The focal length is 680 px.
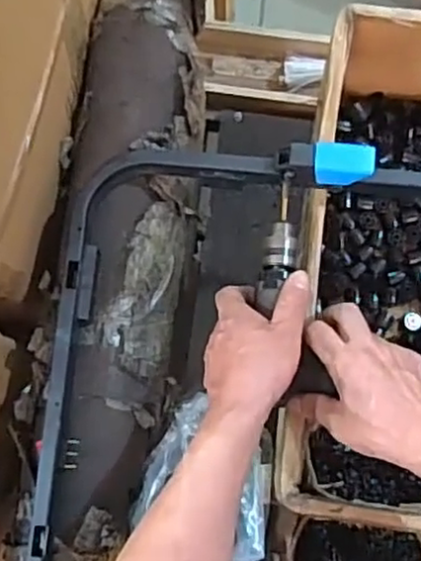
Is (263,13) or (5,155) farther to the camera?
(263,13)

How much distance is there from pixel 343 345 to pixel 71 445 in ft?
0.847

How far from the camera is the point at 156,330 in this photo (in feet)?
2.241

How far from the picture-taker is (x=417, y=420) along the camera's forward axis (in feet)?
1.737

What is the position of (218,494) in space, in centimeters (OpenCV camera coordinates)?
(0.6, 15.8, 49.4)

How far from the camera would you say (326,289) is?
32.33 inches

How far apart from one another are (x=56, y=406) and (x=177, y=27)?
41.5 centimetres

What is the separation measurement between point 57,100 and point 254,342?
0.305 metres

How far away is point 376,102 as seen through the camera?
0.852 meters

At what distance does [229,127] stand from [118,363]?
0.414 meters

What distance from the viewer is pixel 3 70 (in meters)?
0.528

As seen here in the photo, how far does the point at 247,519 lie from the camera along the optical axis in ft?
2.211

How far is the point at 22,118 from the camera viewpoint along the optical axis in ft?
1.916

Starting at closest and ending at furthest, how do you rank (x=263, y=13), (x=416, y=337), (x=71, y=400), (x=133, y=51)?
(x=71, y=400) → (x=133, y=51) → (x=416, y=337) → (x=263, y=13)

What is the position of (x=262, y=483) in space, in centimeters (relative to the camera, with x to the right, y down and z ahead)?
(5.3, 20.9, 68.5)

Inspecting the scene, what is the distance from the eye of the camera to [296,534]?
0.756 metres

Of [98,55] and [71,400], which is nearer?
[71,400]

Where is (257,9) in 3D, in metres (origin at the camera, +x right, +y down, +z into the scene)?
(0.118, -0.666, 1.770)

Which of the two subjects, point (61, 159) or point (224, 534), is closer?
point (224, 534)

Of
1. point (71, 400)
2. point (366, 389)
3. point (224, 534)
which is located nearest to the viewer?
point (224, 534)

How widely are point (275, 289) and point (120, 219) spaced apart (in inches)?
6.67

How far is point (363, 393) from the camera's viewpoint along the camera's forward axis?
54.6 centimetres

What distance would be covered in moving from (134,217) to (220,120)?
305 mm
